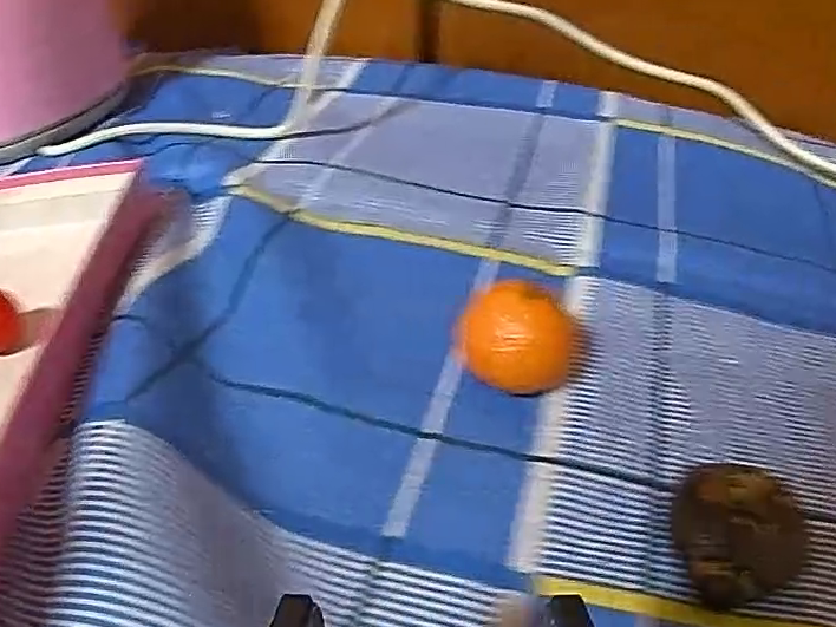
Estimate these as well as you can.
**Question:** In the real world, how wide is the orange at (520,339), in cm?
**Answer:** 4.3

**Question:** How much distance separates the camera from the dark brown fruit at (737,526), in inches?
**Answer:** 7.6

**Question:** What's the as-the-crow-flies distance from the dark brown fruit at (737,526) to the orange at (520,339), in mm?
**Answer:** 95

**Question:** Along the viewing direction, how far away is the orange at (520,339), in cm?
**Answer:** 24.1

